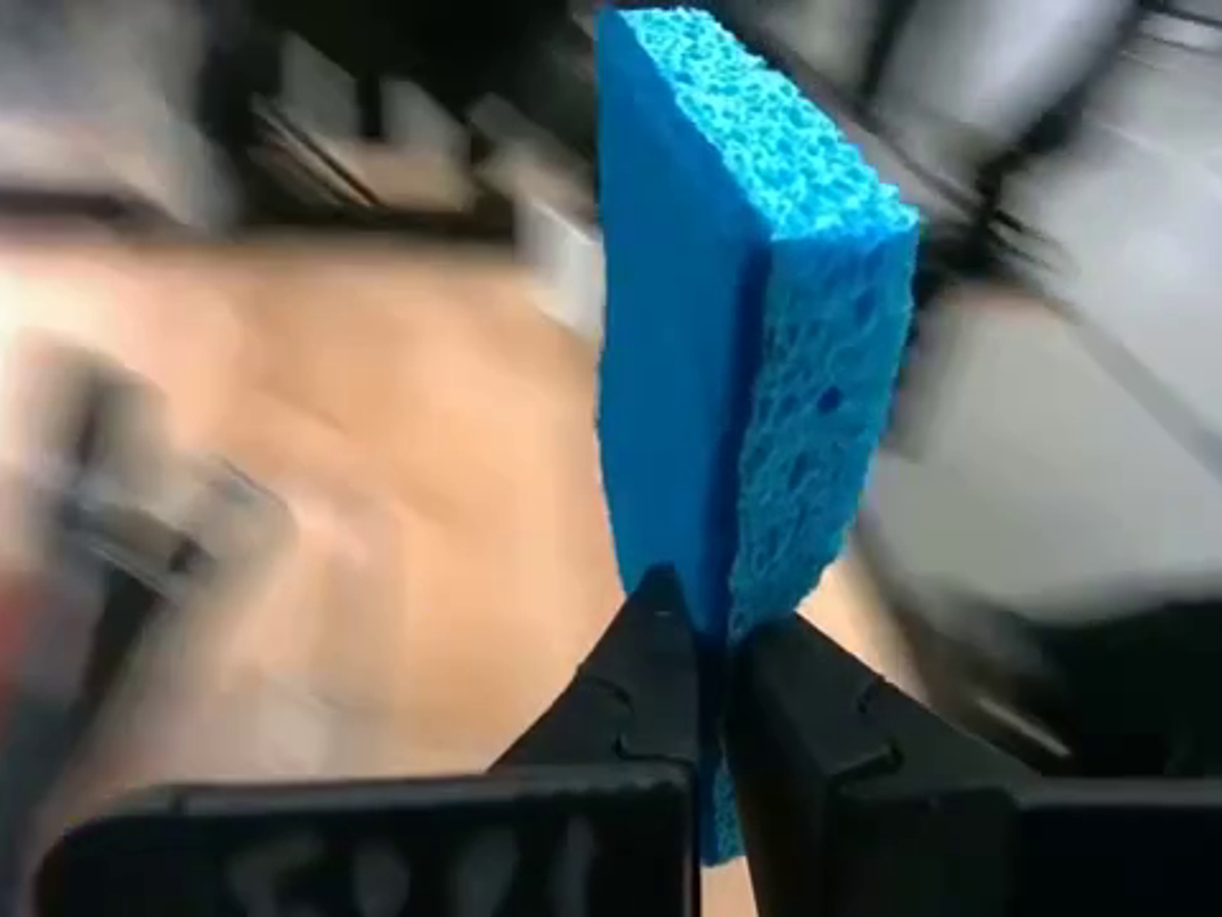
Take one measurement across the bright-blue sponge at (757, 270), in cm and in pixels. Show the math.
Physical size ≈ 6.2 cm
Edges: (756, 58), (760, 621)
Apparent size = sqrt((760 - 756)^2 + (621 - 58)^2) = 563 px
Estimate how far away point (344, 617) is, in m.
0.402
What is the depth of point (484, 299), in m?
0.638
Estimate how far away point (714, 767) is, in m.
0.094
